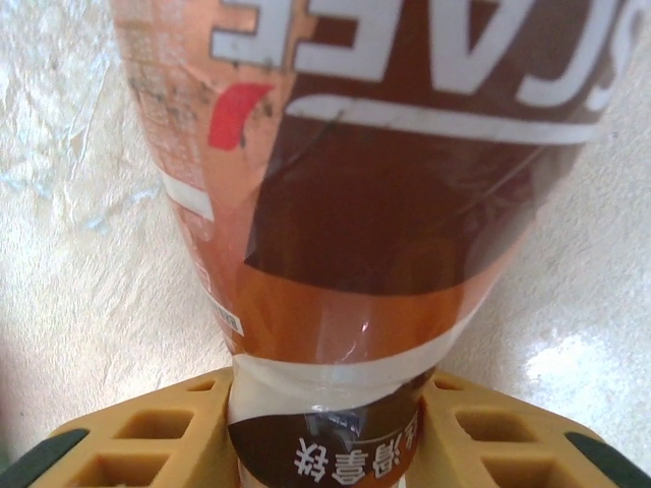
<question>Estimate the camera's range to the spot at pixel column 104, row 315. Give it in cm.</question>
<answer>11.2 centimetres</answer>
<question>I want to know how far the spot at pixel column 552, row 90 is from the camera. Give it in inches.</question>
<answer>1.8 inches</answer>
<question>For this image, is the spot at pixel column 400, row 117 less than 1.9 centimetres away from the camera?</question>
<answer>nope</answer>
